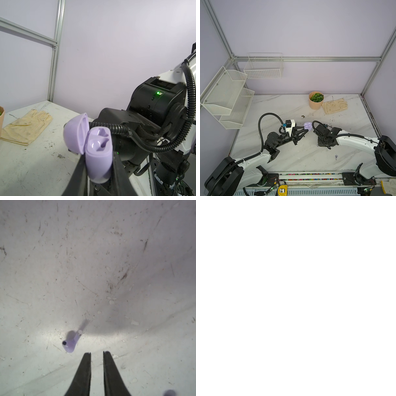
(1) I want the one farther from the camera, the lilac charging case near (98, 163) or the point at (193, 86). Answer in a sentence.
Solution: Out of the lilac charging case near (98, 163) and the point at (193, 86), the one further from the camera is the point at (193, 86).
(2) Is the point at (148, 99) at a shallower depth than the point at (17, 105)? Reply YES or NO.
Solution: YES.
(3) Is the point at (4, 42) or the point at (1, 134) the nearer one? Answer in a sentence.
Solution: Checking the point at (4, 42) against the point at (1, 134), the one with less depth is the point at (1, 134).
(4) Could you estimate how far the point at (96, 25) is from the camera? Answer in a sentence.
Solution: The distance between the lens and the point at (96, 25) is 67.5 cm.
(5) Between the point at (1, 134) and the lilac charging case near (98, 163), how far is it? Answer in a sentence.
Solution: Between the lilac charging case near (98, 163) and the point at (1, 134), the distance is 50.7 cm.
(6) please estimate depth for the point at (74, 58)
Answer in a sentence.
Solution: The photo places the point at (74, 58) at a depth of 76.2 cm.
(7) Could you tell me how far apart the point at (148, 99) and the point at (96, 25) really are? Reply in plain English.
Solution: Straight-line distance, the point at (148, 99) to the point at (96, 25): 65.1 cm.
